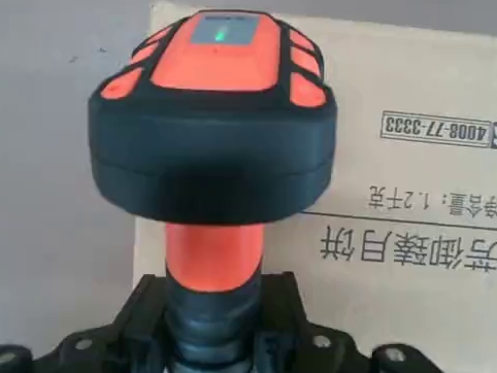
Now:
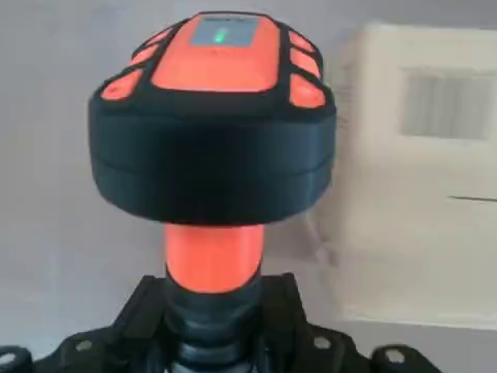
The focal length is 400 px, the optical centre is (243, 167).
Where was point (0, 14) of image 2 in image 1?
out of view
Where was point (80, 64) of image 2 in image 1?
out of view
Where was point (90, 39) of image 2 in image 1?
out of view
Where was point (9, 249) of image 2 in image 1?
out of view
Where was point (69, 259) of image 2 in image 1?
out of view
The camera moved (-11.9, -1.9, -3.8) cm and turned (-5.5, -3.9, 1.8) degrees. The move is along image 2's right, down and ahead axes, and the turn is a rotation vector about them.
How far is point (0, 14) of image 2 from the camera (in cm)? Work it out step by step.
Same point in image 1: out of view, so can't triangulate
Estimated depth ≈ 47.4 cm
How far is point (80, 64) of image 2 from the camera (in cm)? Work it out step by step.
Same point in image 1: out of view, so can't triangulate
Estimated depth ≈ 48.0 cm
